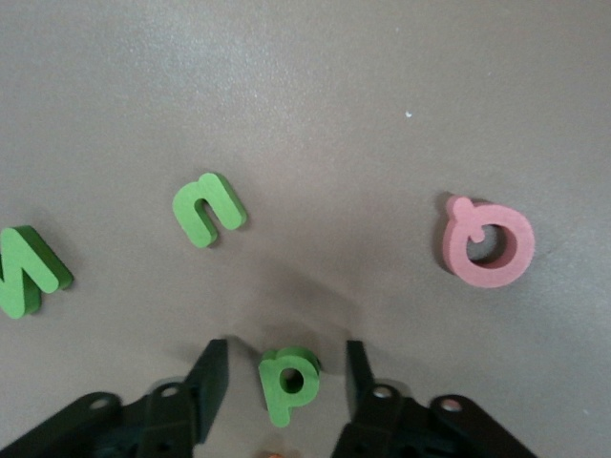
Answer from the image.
I'd like the distance from the camera to the spot at pixel (9, 126). In centimeters, please.

About 15.1 cm

I'd like the distance from the camera to the spot at pixel (491, 419). In centimeters, please.

About 10.1 cm

I'd like the distance from the camera to the spot at pixel (449, 418). In centimeters, please.

About 10.1 cm

I'd like the distance from the camera to the spot at pixel (507, 31). In centimeters, please.

About 13.5 cm

I'd like the distance from the camera to the spot at pixel (380, 344). In centimeters, please.

About 15.9 cm

I'd like the distance from the camera to the spot at pixel (463, 228). In centimeters, please.

About 14.1 cm

How far does the camera sit from the spot at pixel (24, 260), in centimeters?

About 15.3 cm

